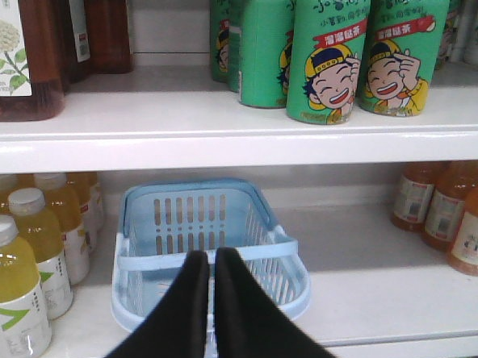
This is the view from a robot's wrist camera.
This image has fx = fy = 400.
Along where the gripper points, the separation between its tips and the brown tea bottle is 11.0 inches.
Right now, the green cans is 11.7 inches from the gripper tips.
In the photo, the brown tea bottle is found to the left of the gripper.
